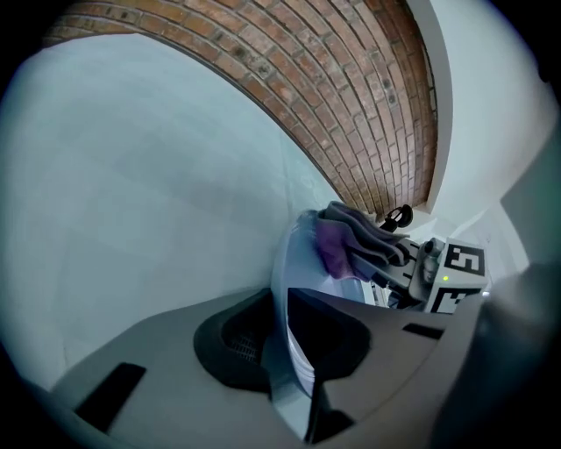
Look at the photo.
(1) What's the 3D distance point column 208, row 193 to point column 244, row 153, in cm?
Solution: about 9.9 centimetres
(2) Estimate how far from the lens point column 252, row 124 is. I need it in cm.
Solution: about 23.4 centimetres
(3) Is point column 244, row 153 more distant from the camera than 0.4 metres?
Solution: nope
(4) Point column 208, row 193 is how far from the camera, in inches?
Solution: about 4.4 inches
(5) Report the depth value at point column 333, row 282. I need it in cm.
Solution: about 18.9 centimetres
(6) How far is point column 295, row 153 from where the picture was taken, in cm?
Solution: about 37.5 centimetres
